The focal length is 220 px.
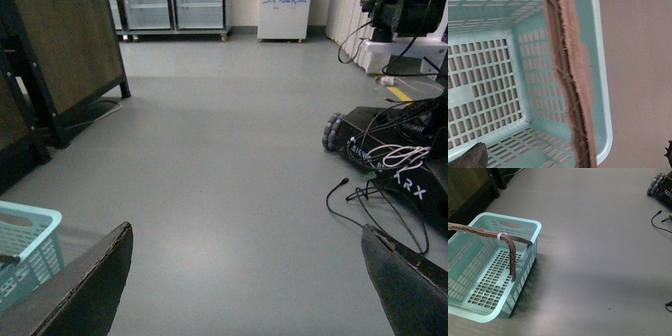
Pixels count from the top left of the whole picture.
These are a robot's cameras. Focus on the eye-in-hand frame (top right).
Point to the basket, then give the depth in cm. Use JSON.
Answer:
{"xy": [450, 98], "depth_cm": 36.7}

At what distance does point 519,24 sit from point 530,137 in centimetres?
21.5

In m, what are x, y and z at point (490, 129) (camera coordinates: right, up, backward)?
(-0.137, -0.089, -0.422)

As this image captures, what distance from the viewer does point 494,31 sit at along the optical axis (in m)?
0.411

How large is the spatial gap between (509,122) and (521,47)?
0.156 meters

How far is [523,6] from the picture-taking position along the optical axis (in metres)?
0.311

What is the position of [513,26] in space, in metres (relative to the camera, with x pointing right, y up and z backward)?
(-0.087, 0.107, -0.419)

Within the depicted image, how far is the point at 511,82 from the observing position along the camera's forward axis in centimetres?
44.9

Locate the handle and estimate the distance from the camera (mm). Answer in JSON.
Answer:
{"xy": [570, 93], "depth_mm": 126}

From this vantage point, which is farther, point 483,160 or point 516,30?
point 516,30

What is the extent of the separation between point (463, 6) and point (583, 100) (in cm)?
19.5

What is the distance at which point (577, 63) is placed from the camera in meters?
0.125

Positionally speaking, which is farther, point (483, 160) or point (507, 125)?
point (507, 125)

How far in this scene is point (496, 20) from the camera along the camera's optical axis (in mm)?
349

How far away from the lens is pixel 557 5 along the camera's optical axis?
0.120 m

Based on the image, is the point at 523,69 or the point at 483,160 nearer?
the point at 483,160

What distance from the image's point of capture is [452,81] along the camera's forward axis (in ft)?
1.210

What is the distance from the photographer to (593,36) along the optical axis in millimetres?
347

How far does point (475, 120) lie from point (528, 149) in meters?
0.112
